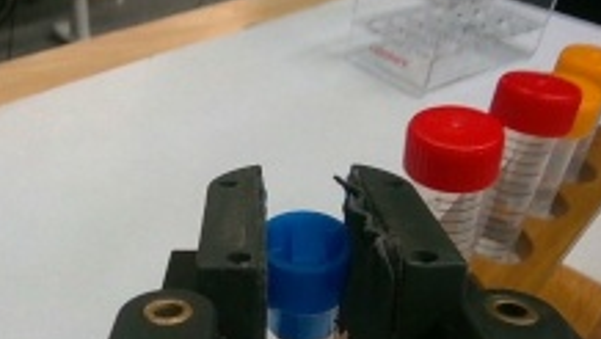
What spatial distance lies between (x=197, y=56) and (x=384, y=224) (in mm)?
405

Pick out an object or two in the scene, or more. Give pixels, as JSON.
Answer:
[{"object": "blue-capped clear plastic tube", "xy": [304, 282]}]

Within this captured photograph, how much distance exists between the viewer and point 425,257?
7.8cm

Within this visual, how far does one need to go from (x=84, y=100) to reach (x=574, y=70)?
30.0 centimetres

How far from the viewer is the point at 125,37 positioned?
53.0 centimetres

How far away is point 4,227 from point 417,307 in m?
0.258

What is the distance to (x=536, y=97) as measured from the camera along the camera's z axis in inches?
6.07

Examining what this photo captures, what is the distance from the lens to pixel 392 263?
3.08 inches

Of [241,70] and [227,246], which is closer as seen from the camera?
[227,246]

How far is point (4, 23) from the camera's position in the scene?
1947 mm

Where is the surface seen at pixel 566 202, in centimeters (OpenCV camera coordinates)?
(8.6, 1.1, 20.3)

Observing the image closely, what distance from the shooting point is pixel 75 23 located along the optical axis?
1.811 meters

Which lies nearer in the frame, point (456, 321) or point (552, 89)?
point (456, 321)

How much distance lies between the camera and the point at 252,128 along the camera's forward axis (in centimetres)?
38.8

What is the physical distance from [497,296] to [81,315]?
0.208 meters

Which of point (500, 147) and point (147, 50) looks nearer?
point (500, 147)

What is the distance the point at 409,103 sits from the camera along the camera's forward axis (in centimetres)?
44.1

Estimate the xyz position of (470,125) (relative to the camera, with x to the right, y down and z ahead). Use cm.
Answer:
(3.6, -0.9, 13.4)
